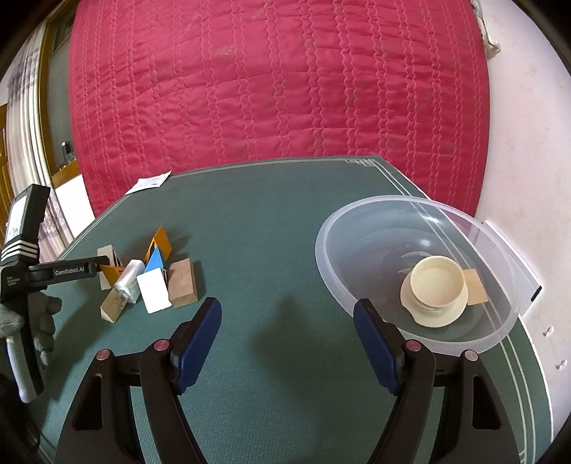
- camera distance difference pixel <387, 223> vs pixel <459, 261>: 6.1 cm
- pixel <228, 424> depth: 10.6 cm
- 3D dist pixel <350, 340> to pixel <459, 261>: 16.9 cm
